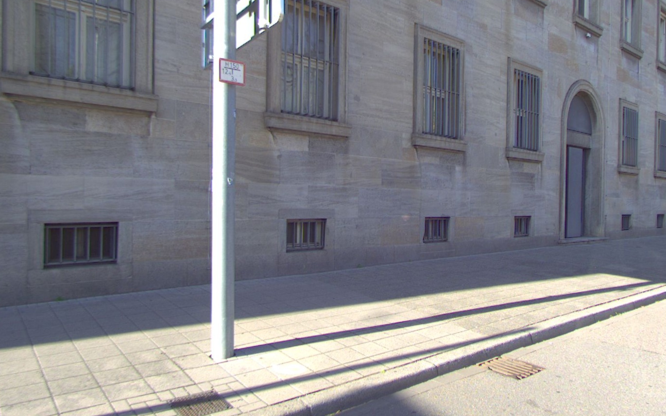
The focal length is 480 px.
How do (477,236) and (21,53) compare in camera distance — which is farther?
(477,236)

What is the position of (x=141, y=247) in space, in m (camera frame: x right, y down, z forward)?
(-2.55, 0.51, 6.65)

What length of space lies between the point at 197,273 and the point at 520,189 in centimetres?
845

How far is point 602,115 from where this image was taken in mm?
14764

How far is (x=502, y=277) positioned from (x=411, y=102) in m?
3.80

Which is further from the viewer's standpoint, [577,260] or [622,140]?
[622,140]

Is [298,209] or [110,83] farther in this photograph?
[298,209]

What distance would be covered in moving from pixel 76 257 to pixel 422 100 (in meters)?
6.69

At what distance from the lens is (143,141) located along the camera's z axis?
21.8 feet

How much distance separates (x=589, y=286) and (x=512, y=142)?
5.00 m

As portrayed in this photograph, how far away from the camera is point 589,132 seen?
14831mm

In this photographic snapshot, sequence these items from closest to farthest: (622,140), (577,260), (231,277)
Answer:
(231,277), (577,260), (622,140)

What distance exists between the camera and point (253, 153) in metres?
7.58

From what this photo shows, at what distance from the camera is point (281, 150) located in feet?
25.9

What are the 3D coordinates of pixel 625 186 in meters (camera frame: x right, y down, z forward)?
(10.04, -0.73, 15.91)

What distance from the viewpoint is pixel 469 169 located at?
10841mm

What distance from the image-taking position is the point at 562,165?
43.7 ft

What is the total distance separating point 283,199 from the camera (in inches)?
313

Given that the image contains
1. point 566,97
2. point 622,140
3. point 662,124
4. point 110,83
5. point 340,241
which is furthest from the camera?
point 662,124

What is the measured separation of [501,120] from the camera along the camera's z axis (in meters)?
11.5

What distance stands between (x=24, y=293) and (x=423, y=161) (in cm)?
705

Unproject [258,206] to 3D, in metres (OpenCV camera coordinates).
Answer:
(-1.15, -0.03, 7.66)

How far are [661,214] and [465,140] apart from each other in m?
12.7
